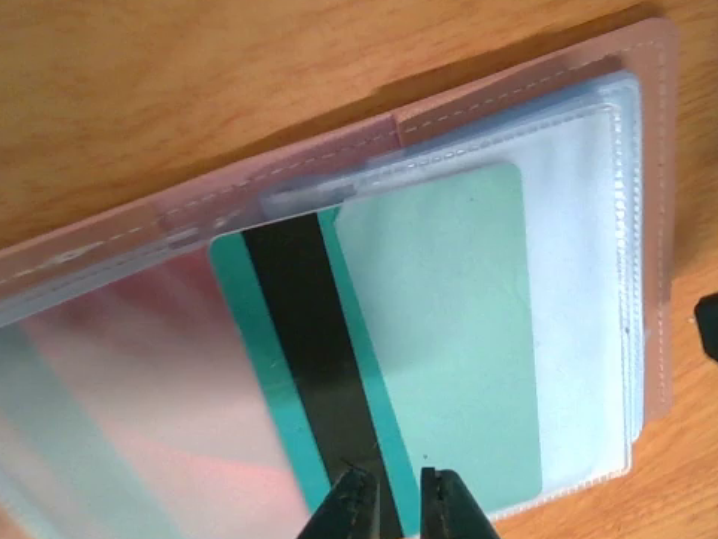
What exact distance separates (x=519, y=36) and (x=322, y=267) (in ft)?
0.18

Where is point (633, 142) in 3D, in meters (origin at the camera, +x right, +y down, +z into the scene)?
(0.053, -0.025, 0.110)

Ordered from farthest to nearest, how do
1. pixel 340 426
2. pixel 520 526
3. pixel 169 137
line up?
pixel 520 526
pixel 340 426
pixel 169 137

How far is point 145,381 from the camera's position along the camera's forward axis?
0.353ft

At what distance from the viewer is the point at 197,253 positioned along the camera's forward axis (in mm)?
101

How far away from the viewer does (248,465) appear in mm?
119

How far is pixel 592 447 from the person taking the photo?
0.462ft

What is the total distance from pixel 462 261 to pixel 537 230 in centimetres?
1.6

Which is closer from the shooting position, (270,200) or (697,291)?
(270,200)

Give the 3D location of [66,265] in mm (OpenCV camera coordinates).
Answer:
(-48, -1, 100)

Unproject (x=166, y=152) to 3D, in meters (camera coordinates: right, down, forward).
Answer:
(-0.031, -0.019, 0.096)

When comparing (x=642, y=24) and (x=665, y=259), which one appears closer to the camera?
(x=642, y=24)

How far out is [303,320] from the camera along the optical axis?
0.351 feet

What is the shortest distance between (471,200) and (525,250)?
0.02 m

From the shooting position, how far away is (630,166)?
0.366ft

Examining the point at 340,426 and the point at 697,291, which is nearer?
the point at 340,426

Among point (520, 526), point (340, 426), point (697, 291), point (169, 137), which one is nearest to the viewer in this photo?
point (169, 137)

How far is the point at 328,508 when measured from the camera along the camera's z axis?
7.6 cm

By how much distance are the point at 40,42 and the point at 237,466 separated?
82 mm

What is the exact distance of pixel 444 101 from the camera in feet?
0.34

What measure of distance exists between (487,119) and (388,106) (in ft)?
0.06

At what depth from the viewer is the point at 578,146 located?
0.11 metres

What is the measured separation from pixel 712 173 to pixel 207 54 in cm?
11.2
